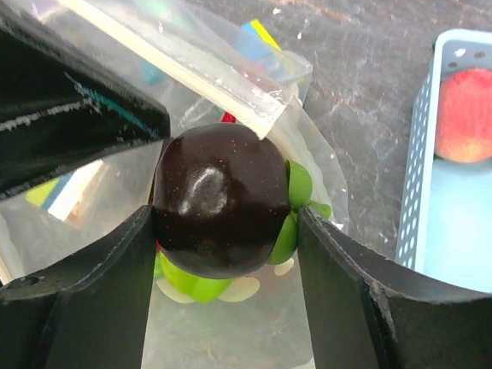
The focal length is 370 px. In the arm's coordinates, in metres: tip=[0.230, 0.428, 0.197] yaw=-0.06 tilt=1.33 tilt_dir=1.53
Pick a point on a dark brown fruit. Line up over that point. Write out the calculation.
Dark brown fruit: at (219, 182)
Going straight down, the gripper lands at: (228, 212)
Offset right in the image ≈ -0.001 m
Offset up in the image ≈ 0.003 m
Image right, in the arm's axes = (cos(yaw), sin(yaw)) = (cos(-0.06), sin(-0.06)) = (0.998, -0.060)
Image up, in the arm's axes = (-sin(yaw), cos(yaw)) = (0.060, 0.998)
Move = offset right × image right + offset up × image up = -0.001 × (0.998, -0.060) + 0.003 × (0.060, 0.998) = (-0.001, 0.003) m
New position = tip + move = (0.230, 0.428) + (-0.001, 0.003) = (0.229, 0.431) m
Length of the move = √((-0.001)² + 0.003²) = 0.003 m
Already lined up (within 0.02 m)? 0.003 < 0.02, so yes
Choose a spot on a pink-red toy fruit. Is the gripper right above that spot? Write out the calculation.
Pink-red toy fruit: at (477, 125)
Going straight down, the gripper lands at: (228, 212)
Offset right in the image ≈ 0.183 m
Offset up in the image ≈ 0.105 m
Image right, in the arm's axes = (cos(yaw), sin(yaw)) = (cos(-0.06), sin(-0.06)) = (0.998, -0.060)
Image up, in the arm's axes = (-sin(yaw), cos(yaw)) = (0.060, 0.998)
Move = offset right × image right + offset up × image up = 0.183 × (0.998, -0.060) + 0.105 × (0.060, 0.998) = (0.189, 0.094) m
New position = tip + move = (0.230, 0.428) + (0.189, 0.094) = (0.419, 0.522) m
Length of the move = √(0.189² + 0.094²) = 0.211 m
Lined up (within 0.02 m)? 0.211 ≥ 0.02, so no
